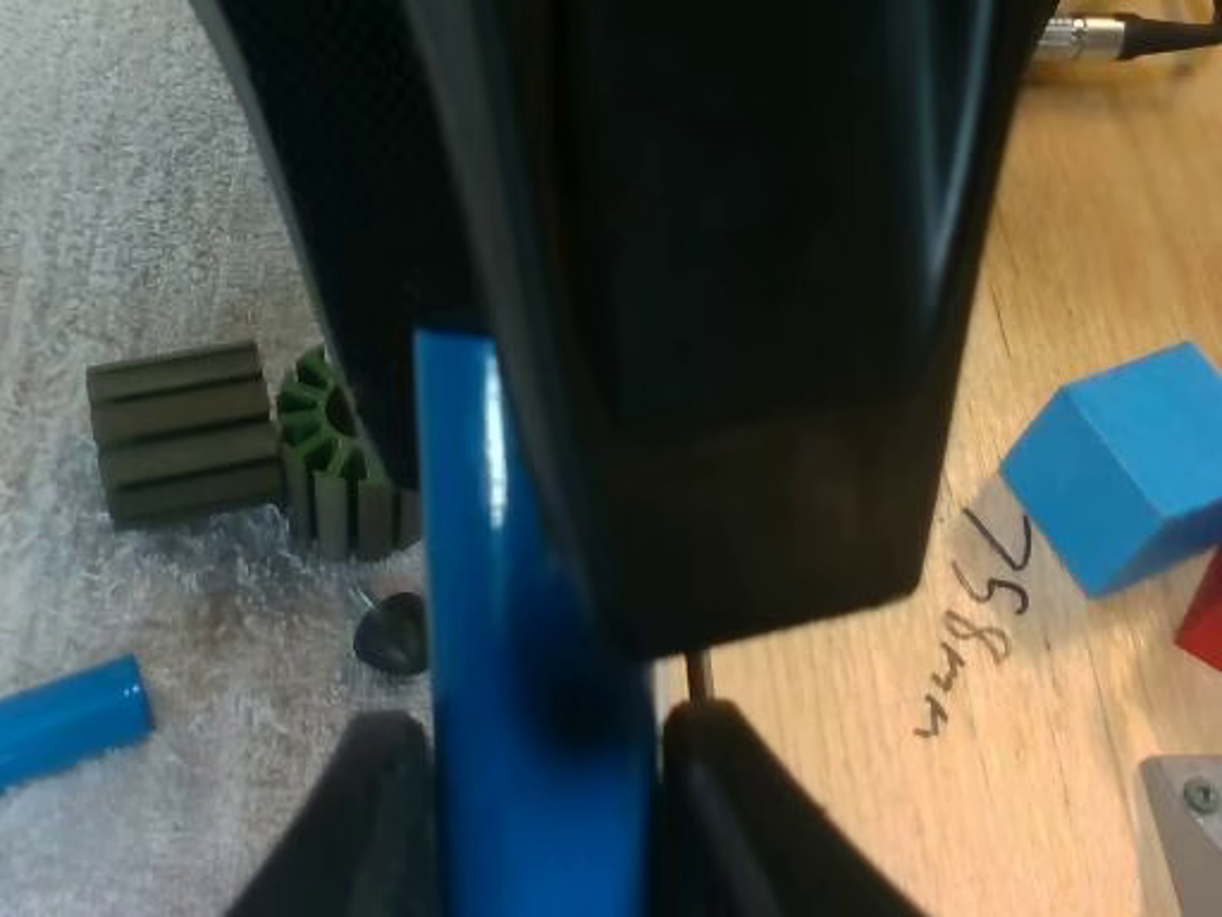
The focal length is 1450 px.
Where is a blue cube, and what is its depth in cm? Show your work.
Location: (1113, 469)
Endpoints: (1090, 379), (1176, 560)
Size in pixels = sqrt((1176 - 1090)**2 + (560 - 379)**2) = 200 px
Physical size ~ 5.0 cm
Distance = focal length * physical size / size in pixels = 1450 * 5.0 / 200 = 36.2 cm
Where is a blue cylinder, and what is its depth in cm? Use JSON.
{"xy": [36, 731], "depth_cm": 31.2}
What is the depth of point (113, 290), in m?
0.391
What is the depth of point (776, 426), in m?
0.085
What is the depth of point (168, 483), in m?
0.334
